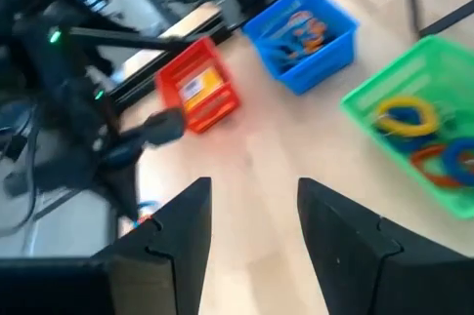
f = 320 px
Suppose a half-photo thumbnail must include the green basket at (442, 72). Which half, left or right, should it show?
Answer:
right
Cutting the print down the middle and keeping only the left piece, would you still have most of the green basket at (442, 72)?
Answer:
no
